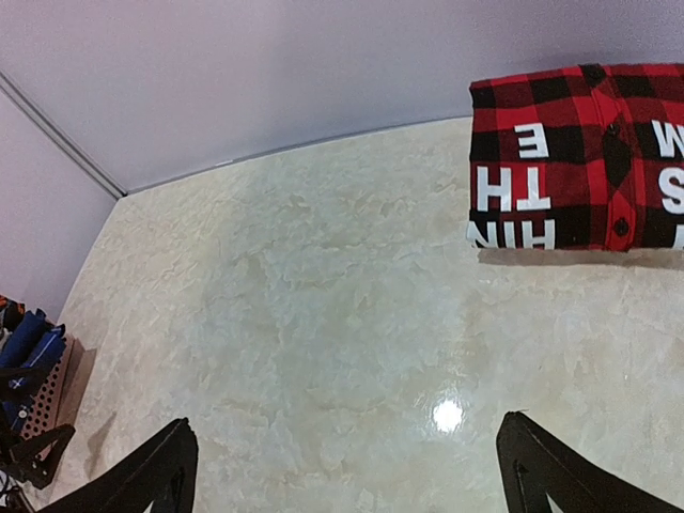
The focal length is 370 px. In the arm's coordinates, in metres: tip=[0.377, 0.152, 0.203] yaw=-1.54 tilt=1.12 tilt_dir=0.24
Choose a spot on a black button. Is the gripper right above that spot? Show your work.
Black button: pixel (621, 227)
Spot straight below the gripper: (452, 465)
Offset right in the image ≈ 0.171 m
Offset up in the image ≈ 0.136 m
Image right, in the arm's axes = (cos(yaw), sin(yaw)) = (cos(-1.54), sin(-1.54)) = (0.031, -1.000)
Image up, in the arm's axes = (-sin(yaw), cos(yaw)) = (1.000, 0.031)
Move = offset right * image right + offset up * image up = 0.171 * (0.031, -1.000) + 0.136 * (1.000, 0.031) = (0.141, -0.167) m
Goal = tip + move = (0.377, 0.152) + (0.141, -0.167) = (0.518, -0.015) m
Length of the move = sqrt(0.141^2 + (-0.167)^2) = 0.219 m
Lined up (within 0.02 m)? 0.219 >= 0.02, so no
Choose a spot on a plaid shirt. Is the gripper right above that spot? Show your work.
Plaid shirt: pixel (578, 146)
Spot straight below the gripper: (452, 465)
Offset right in the image ≈ 0.160 m
Offset up in the image ≈ 0.201 m
Image right, in the arm's axes = (cos(yaw), sin(yaw)) = (cos(-1.54), sin(-1.54)) = (0.031, -1.000)
Image up, in the arm's axes = (-sin(yaw), cos(yaw)) = (1.000, 0.031)
Move = offset right * image right + offset up * image up = 0.160 * (0.031, -1.000) + 0.201 * (1.000, 0.031) = (0.206, -0.154) m
Goal = tip + move = (0.377, 0.152) + (0.206, -0.154) = (0.583, -0.002) m
Length of the move = sqrt(0.206^2 + (-0.154)^2) = 0.257 m
Lined up (within 0.02 m)? 0.257 >= 0.02, so no
